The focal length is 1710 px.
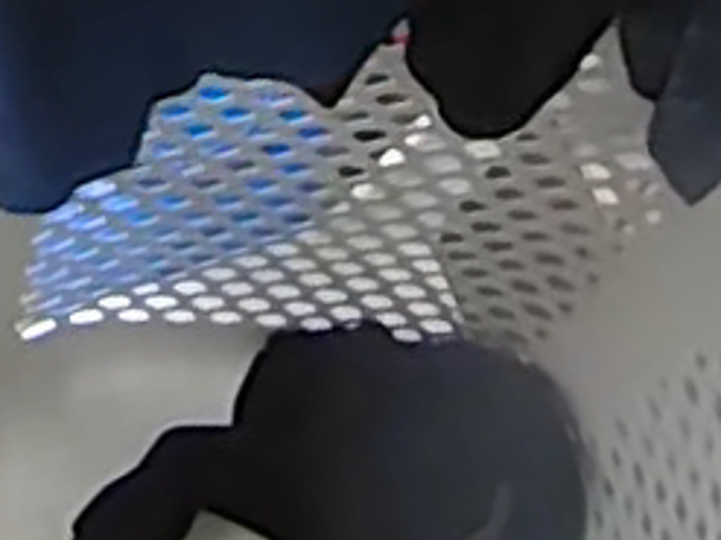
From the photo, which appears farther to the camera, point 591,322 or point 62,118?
point 591,322

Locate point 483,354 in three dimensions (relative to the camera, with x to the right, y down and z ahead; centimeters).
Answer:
(7.1, 5.0, 101.6)

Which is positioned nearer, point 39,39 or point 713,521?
point 39,39

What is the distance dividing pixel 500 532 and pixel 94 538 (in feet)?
0.772

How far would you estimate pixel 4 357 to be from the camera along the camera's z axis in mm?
959

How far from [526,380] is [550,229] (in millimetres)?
158

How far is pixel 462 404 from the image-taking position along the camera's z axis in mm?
1020

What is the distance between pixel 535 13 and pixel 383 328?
1.203ft

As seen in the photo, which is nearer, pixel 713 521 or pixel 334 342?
pixel 713 521

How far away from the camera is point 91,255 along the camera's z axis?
0.884m

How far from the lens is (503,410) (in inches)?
39.99

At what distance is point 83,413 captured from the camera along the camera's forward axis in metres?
0.977

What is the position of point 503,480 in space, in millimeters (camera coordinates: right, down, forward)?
(83, 123, 1012)

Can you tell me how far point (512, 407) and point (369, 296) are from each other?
11.2 cm

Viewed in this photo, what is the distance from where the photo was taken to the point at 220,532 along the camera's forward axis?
38.70 inches

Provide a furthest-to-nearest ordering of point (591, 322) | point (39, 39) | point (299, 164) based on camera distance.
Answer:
point (591, 322)
point (299, 164)
point (39, 39)

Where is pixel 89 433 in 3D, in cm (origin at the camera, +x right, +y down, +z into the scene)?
(-15.6, 9.4, 97.6)

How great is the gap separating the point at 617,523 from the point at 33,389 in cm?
33.7

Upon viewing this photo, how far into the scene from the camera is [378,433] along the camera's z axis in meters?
1.012

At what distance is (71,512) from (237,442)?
0.106m

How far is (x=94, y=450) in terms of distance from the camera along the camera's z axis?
97.4 cm

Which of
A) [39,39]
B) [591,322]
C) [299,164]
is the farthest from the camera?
[591,322]

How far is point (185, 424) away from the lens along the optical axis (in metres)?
0.994
